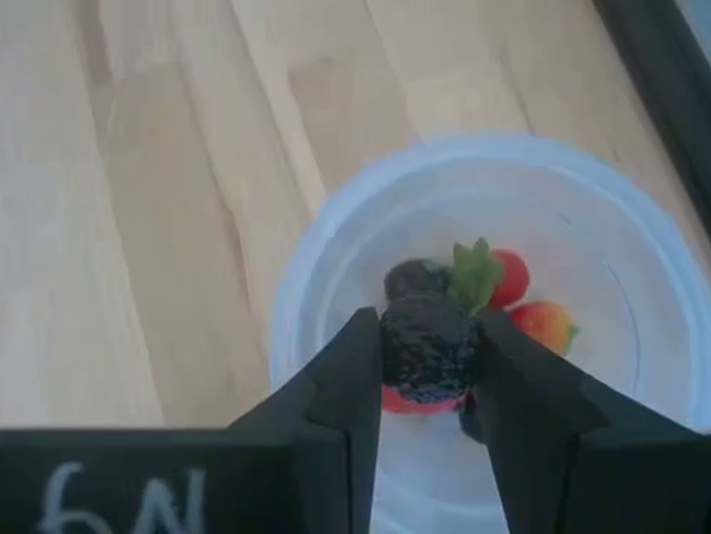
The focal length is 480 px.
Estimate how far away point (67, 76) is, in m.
0.227
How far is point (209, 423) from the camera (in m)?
0.193
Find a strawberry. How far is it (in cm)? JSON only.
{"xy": [541, 319], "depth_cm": 14.4}
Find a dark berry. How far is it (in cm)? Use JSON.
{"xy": [430, 331], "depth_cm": 9.6}
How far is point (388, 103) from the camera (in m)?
0.214
